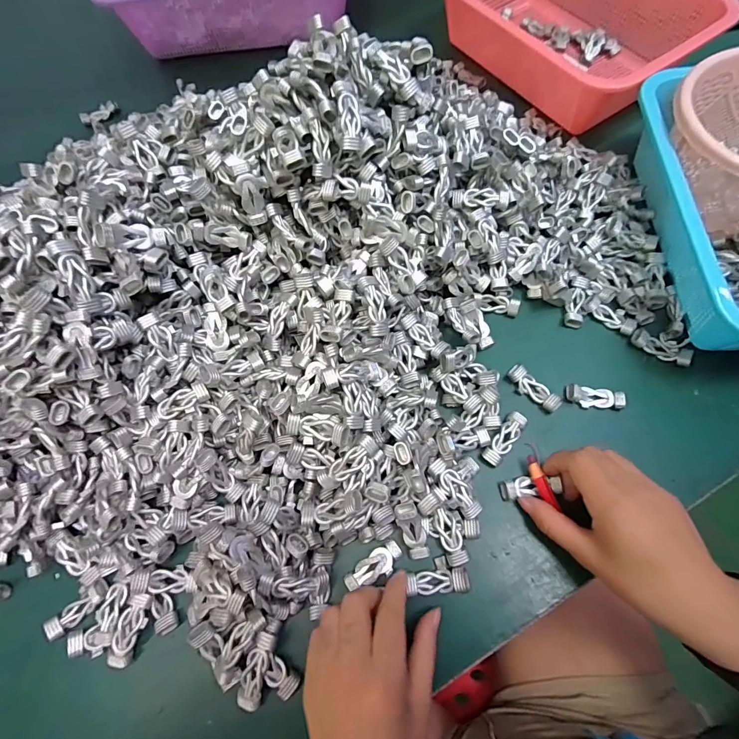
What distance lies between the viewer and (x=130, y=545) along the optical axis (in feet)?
0.930

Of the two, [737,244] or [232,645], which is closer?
[232,645]

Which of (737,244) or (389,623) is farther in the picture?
(737,244)

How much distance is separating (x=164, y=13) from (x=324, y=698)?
68.2 cm

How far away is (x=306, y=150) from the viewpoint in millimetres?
282

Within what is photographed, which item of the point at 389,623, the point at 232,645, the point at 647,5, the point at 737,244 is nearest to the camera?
the point at 389,623

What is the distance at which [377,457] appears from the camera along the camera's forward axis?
0.913 feet

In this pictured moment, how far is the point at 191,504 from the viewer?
0.289 m

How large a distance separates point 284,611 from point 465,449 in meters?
0.165

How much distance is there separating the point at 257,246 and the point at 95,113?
0.339 metres

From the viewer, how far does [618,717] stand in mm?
334

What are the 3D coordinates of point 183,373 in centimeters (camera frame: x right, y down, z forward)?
(-13.3, 0.3, 28.5)

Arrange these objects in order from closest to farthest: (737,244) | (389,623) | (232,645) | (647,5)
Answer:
(389,623), (232,645), (737,244), (647,5)

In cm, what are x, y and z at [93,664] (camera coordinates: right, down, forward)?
(-18.4, 19.7, 26.6)

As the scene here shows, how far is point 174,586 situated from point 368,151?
13.28 inches

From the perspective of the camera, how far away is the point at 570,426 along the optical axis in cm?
30.9

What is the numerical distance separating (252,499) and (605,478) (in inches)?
9.33

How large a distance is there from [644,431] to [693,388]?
0.178 ft

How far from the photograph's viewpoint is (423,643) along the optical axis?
246mm

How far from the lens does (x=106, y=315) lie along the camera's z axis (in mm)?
276

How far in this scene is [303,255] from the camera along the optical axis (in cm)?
31.3

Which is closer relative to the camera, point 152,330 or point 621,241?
point 152,330

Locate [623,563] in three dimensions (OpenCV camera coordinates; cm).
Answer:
(14.8, 11.3, 23.2)
